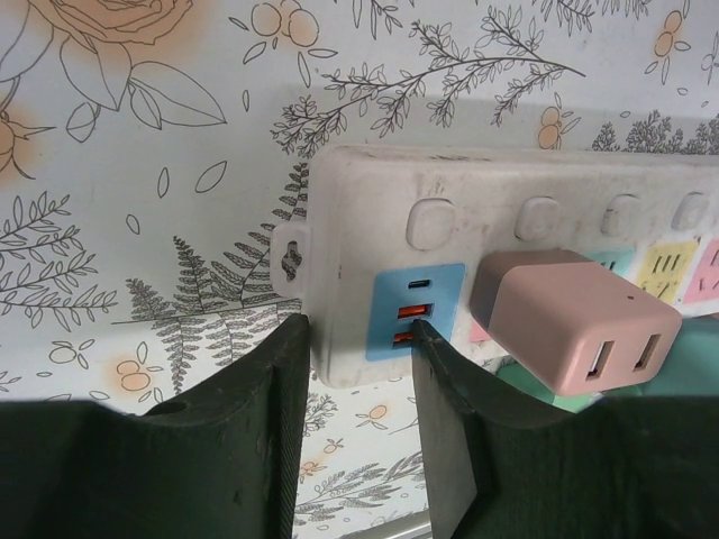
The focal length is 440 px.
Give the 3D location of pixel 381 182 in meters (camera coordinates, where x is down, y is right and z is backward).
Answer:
(-0.024, 0.007, -0.121)

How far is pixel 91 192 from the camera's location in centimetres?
12.1

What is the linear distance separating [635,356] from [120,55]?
0.161 meters

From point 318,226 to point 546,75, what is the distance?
0.105 m

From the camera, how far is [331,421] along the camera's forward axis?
0.648 ft

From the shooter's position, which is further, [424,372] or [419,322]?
[419,322]

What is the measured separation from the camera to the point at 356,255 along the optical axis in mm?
129

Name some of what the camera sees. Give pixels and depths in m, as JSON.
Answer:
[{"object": "blue panel", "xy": [415, 309], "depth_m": 0.146}]

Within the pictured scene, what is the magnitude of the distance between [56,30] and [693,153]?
261 mm

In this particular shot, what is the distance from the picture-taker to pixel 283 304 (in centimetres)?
16.1

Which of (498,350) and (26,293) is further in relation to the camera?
(498,350)

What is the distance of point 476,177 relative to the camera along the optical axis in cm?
13.2

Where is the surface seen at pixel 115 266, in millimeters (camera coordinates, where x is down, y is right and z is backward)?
(-1, -73, -132)

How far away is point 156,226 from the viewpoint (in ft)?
0.433

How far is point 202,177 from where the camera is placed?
0.131 m

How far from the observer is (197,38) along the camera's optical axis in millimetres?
115

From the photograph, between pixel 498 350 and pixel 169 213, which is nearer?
pixel 169 213

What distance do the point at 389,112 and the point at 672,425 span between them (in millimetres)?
129
